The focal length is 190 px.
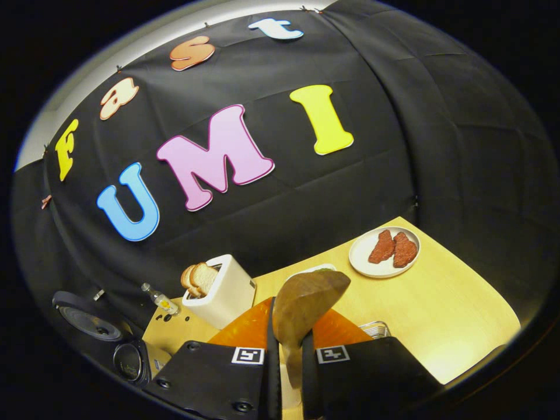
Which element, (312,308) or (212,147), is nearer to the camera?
(312,308)

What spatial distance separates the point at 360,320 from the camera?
30.6 cm

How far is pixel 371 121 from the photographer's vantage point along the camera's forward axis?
0.61m

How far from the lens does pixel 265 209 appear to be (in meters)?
0.67

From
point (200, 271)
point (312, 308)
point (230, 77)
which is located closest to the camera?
point (312, 308)

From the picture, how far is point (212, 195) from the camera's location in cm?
63.6

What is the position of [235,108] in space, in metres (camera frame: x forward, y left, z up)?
(0.558, 0.162, 0.409)

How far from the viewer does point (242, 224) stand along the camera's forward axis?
2.234 feet

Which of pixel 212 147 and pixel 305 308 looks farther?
pixel 212 147

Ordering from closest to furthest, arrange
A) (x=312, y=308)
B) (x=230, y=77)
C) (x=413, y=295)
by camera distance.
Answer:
1. (x=312, y=308)
2. (x=413, y=295)
3. (x=230, y=77)

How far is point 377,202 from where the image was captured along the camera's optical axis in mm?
716

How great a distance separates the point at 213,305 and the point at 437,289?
1.714 feet

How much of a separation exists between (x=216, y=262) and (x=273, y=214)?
0.921 feet

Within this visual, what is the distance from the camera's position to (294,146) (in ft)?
2.04

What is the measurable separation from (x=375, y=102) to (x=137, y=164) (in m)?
1.01

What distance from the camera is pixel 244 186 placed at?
25.27 inches

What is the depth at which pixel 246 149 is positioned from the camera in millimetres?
605

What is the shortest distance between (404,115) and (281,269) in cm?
86.6

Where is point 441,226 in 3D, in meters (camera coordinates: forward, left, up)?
(0.628, -0.758, -0.080)

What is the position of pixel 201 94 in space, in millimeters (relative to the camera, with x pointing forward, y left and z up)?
(522, 298, 491)

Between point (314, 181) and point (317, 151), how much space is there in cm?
12.1

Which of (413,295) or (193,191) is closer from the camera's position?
(413,295)

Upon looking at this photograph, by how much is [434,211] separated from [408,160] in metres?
0.30
